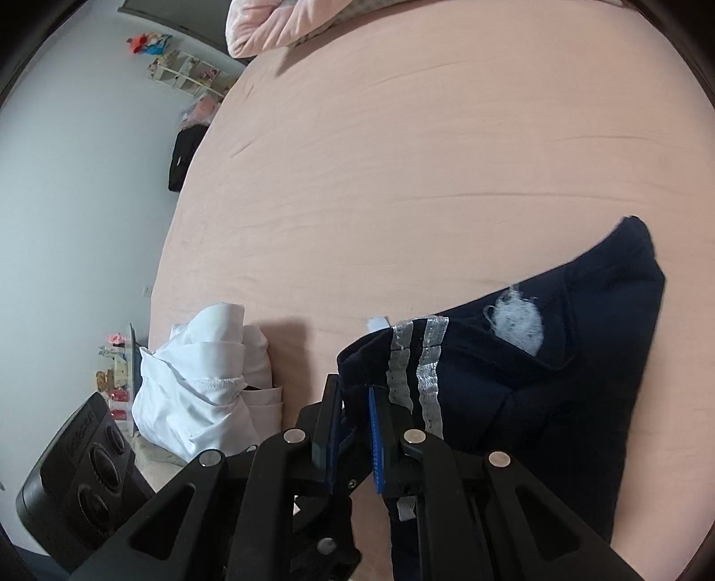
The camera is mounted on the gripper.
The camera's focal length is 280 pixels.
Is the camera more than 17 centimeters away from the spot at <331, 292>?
yes
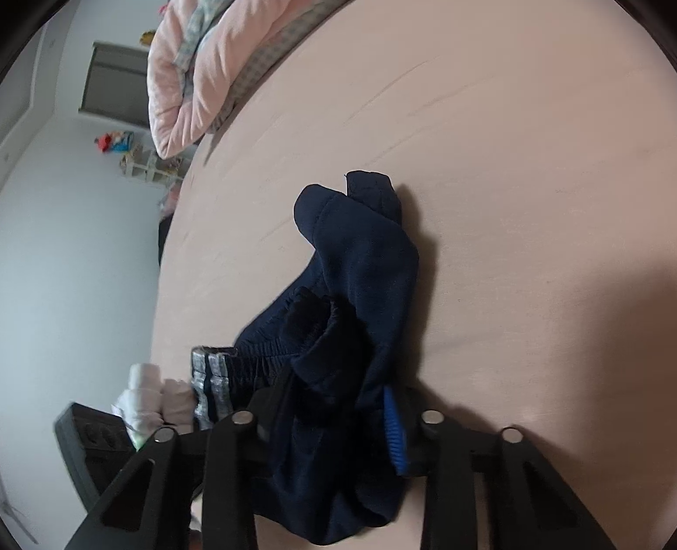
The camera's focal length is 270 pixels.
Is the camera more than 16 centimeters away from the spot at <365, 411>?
no
